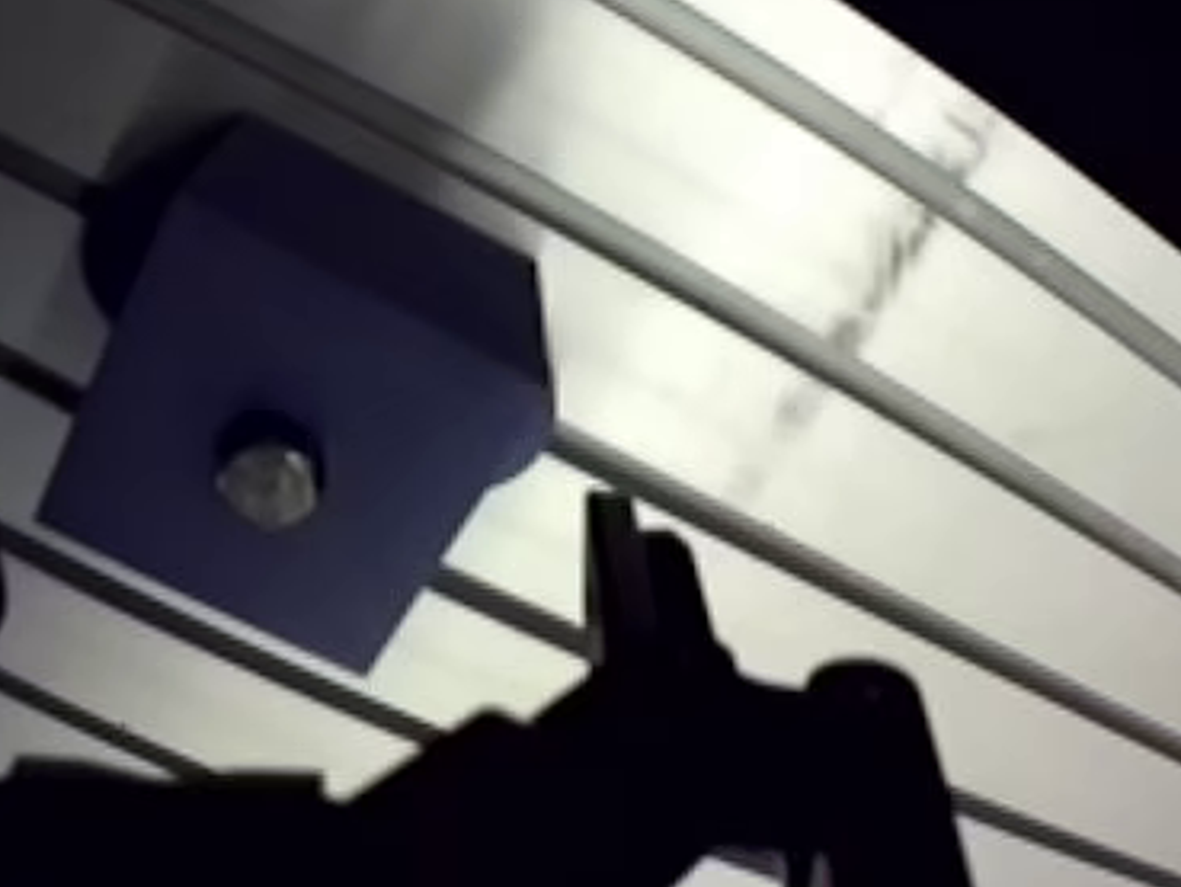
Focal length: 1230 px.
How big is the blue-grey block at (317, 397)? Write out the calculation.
Physical size: about 9.3 cm
Edge pixels: (215, 604), (415, 203)
Size in the image = sqrt((415 - 215)^2 + (604 - 203)^2) = 448 px
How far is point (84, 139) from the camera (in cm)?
26.7
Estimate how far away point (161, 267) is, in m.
0.207
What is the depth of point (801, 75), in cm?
26.2
